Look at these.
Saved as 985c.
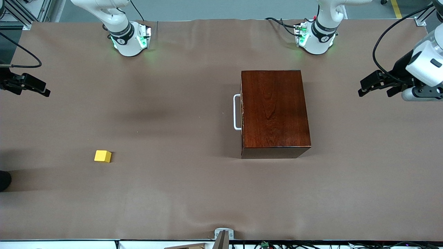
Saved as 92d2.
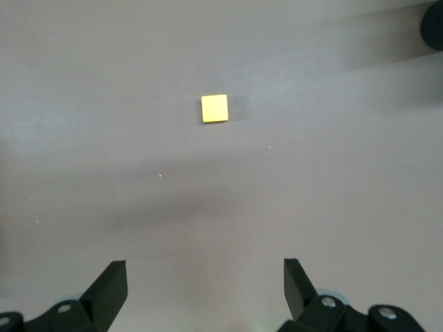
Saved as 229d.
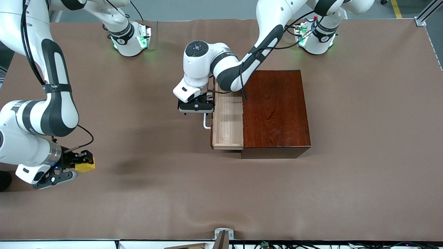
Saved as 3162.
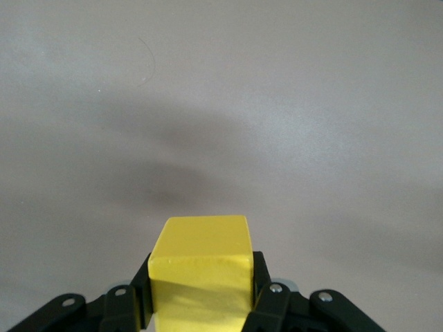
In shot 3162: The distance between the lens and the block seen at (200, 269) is 4.9 inches.
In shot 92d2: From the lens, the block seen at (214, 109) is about 20.5 inches away.
